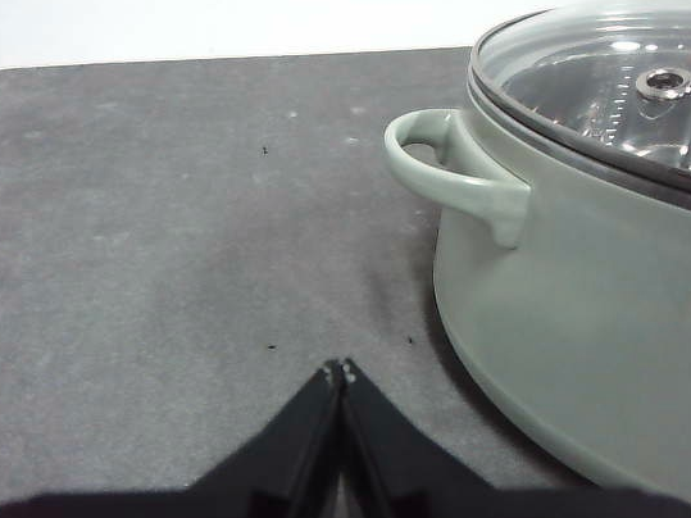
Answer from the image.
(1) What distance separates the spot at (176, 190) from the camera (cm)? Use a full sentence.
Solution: The estimated depth of the spot at (176, 190) from the camera is 43.5 cm.
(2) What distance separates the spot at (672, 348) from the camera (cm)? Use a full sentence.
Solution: The estimated depth of the spot at (672, 348) from the camera is 17.0 cm.
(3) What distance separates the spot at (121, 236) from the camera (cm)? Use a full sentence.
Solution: The estimated depth of the spot at (121, 236) from the camera is 38.2 cm.
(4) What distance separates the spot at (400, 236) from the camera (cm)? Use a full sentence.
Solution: The estimated depth of the spot at (400, 236) from the camera is 38.0 cm.
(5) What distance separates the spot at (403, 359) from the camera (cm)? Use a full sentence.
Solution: The estimated depth of the spot at (403, 359) from the camera is 28.8 cm.
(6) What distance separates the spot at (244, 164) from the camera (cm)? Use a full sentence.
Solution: The estimated depth of the spot at (244, 164) from the camera is 47.0 cm.
